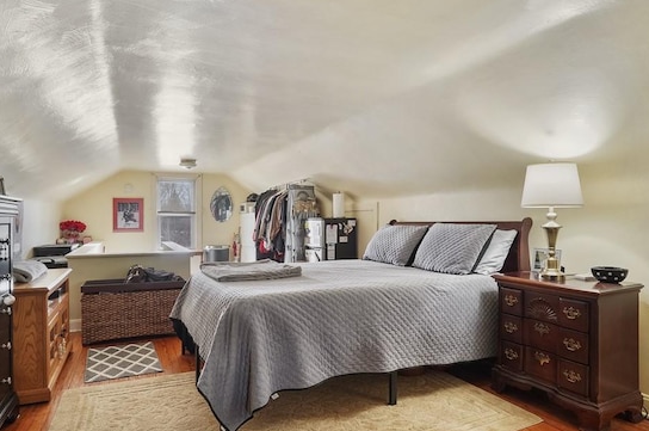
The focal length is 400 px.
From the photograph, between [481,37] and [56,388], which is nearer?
[481,37]

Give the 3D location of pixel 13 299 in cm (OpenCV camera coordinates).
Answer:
(-157, 42, 197)

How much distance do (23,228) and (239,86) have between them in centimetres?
324

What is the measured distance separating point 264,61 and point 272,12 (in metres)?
0.56

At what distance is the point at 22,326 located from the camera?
2264 mm

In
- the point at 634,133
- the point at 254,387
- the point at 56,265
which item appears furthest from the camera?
the point at 56,265

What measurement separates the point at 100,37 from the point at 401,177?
116 inches

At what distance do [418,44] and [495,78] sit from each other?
600 mm

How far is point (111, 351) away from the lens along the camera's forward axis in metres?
3.30

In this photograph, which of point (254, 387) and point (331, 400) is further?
point (331, 400)

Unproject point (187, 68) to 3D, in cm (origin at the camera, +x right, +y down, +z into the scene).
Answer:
(-81, -86, 237)

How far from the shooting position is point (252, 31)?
1.93m

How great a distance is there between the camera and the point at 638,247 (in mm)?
2438

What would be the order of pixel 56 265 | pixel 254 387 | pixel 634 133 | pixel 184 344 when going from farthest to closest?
pixel 56 265 > pixel 184 344 > pixel 634 133 > pixel 254 387

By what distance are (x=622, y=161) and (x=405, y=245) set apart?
64.5 inches

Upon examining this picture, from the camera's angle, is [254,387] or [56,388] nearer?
[254,387]

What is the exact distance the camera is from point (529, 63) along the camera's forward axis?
2180mm

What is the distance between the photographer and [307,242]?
5339 millimetres

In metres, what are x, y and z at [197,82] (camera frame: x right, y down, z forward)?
(-0.83, -0.86, 2.63)

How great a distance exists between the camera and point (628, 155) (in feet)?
8.03

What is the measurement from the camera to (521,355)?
8.20 ft

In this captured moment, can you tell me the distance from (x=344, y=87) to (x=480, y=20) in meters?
1.05

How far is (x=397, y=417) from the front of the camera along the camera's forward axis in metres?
2.25
